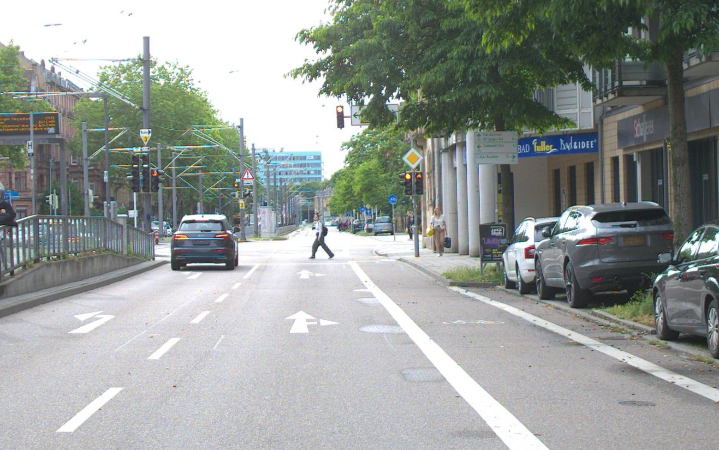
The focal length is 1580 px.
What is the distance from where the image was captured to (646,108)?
43882 millimetres

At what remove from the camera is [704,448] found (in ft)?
33.6

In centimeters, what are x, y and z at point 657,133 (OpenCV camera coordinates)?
(782, -240, 4164)

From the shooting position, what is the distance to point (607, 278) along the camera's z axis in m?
24.6

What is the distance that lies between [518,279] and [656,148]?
34.7ft

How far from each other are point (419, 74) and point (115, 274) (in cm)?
865

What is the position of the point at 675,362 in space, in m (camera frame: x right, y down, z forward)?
(3.30, 1.42, 16.54)

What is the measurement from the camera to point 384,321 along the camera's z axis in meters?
23.4

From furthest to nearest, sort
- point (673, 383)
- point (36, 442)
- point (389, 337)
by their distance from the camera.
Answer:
point (389, 337) → point (673, 383) → point (36, 442)

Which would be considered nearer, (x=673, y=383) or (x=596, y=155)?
(x=673, y=383)

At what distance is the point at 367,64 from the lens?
36.2 m

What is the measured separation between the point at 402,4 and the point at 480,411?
23014mm

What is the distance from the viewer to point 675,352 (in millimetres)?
18015

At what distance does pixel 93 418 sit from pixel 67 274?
20755 millimetres

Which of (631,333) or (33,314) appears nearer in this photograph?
(631,333)

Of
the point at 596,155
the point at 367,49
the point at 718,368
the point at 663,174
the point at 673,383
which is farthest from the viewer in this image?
the point at 596,155

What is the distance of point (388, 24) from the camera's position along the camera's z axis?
35140mm

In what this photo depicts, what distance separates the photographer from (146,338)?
1975cm

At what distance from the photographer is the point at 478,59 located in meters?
33.9

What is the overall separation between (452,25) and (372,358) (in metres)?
20.0

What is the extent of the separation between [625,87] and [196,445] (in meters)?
30.5

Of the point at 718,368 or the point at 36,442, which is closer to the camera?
the point at 36,442

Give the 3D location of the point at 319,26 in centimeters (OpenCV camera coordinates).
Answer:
(-93, -463, 3708)
